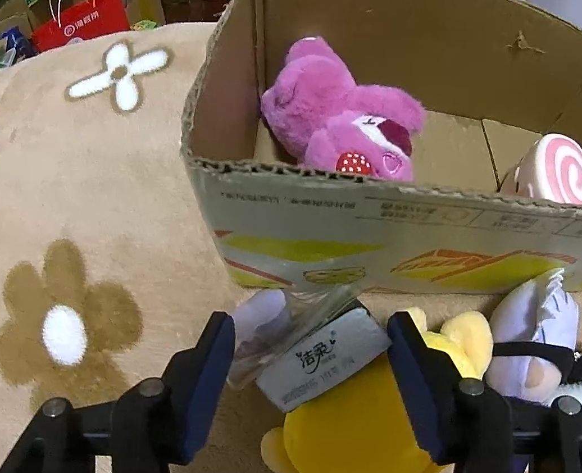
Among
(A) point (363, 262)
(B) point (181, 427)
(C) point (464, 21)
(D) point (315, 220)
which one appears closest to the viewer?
(B) point (181, 427)

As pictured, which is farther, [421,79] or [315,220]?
[421,79]

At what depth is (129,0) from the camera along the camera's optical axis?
0.723m

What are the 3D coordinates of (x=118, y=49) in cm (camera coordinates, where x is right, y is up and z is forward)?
(-16.3, 17.2, 25.9)

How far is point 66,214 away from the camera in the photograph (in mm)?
193

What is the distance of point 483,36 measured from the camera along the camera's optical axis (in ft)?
0.538

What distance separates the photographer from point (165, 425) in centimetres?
6.4

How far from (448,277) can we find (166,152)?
7.20 inches

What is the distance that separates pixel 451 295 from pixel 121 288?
18.5 centimetres

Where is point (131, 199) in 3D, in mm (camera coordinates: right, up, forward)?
(-99, 22, 198)

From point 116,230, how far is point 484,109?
269mm

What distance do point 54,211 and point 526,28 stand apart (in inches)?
12.99

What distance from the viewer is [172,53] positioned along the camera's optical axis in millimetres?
253

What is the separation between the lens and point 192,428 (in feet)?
0.222

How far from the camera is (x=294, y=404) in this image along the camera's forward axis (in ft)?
0.379

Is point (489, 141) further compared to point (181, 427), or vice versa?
point (489, 141)

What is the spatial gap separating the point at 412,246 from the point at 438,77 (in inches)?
6.03

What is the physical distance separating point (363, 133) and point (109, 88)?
219 mm

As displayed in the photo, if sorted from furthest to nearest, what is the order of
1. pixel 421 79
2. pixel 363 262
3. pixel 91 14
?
1. pixel 91 14
2. pixel 421 79
3. pixel 363 262

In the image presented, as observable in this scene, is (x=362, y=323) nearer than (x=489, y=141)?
Yes

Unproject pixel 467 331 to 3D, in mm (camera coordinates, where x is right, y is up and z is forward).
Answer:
(77, -42, 134)

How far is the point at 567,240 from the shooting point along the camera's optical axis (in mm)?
101

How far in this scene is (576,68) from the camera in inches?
6.32
